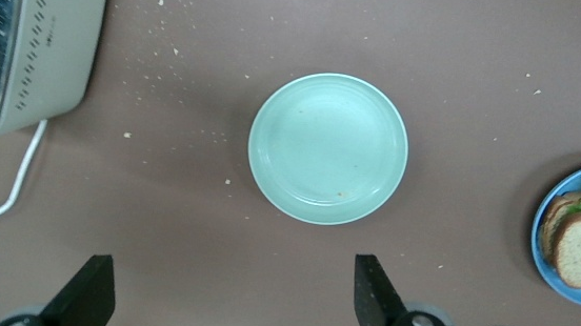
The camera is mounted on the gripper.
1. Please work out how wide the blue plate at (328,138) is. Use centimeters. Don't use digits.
Twenty centimetres.
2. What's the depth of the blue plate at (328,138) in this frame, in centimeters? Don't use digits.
Fifty-three centimetres.
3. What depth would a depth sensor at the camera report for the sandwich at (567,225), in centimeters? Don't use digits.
Forty-nine centimetres.
